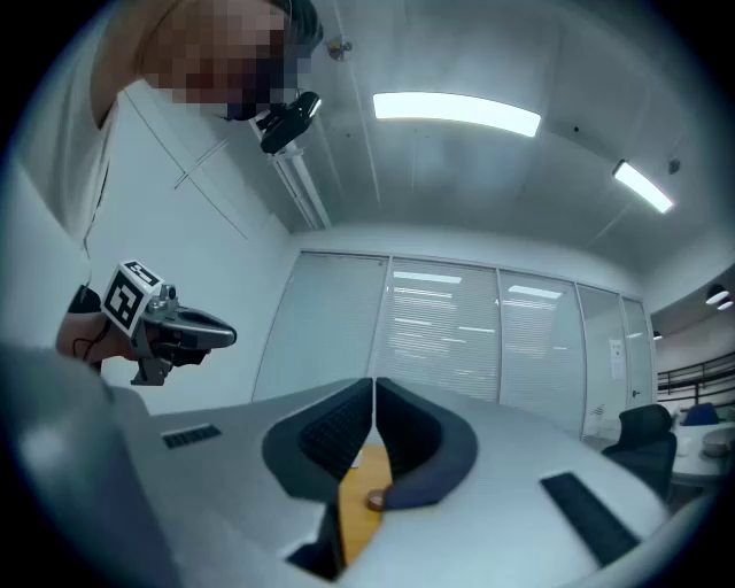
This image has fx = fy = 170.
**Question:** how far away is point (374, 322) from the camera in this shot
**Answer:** 1.51 meters

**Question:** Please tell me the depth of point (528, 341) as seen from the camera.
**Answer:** 1.19 meters

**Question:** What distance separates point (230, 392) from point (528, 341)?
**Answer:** 2.73 meters

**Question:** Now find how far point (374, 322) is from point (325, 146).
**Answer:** 2.05 meters

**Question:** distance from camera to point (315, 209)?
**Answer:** 1.88 meters

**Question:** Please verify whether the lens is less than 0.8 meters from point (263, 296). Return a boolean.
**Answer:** False

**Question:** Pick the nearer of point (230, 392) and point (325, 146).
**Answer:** Point (230, 392)

